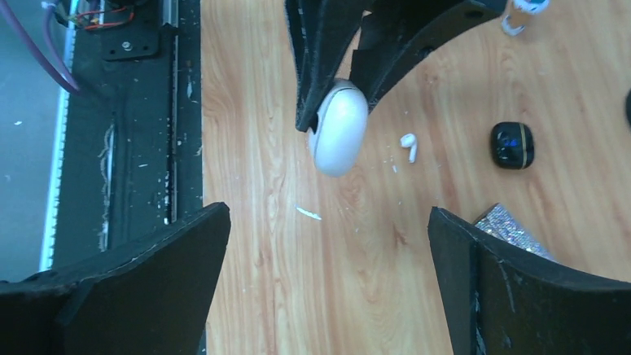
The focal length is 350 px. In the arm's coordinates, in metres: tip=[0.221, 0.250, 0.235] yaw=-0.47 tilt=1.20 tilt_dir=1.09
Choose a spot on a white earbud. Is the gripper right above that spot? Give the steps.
White earbud: at (412, 144)
Where the gripper would land: (329, 257)
Gap right in the picture ≈ 0.090 m
Gap up in the picture ≈ 0.121 m
Picture right, in the arm's axes = (cos(yaw), sin(yaw)) = (cos(-0.47), sin(-0.47)) = (0.892, -0.453)
Picture up, in the arm's axes = (-sin(yaw), cos(yaw)) = (0.453, 0.892)
Move = gap right × picture right + gap up × picture up = 0.090 × (0.892, -0.453) + 0.121 × (0.453, 0.892) = (0.135, 0.067) m
Target = tip + move = (0.221, 0.250) + (0.135, 0.067) = (0.356, 0.317) m
Distance to move = √(0.135² + 0.067²) = 0.151 m
Lined up (within 0.02 m)? 0.151 ≥ 0.02, so no
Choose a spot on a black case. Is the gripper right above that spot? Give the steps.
Black case: at (512, 146)
Where the gripper would land: (329, 257)
Gap right in the picture ≈ 0.194 m
Gap up in the picture ≈ 0.113 m
Picture right, in the arm's axes = (cos(yaw), sin(yaw)) = (cos(-0.47), sin(-0.47)) = (0.892, -0.453)
Picture up, in the arm's axes = (-sin(yaw), cos(yaw)) = (0.453, 0.892)
Move = gap right × picture right + gap up × picture up = 0.194 × (0.892, -0.453) + 0.113 × (0.453, 0.892) = (0.224, 0.013) m
Target = tip + move = (0.221, 0.250) + (0.224, 0.013) = (0.445, 0.263) m
Distance to move = √(0.224² + 0.013²) = 0.224 m
Lined up (within 0.02 m)? 0.224 ≥ 0.02, so no
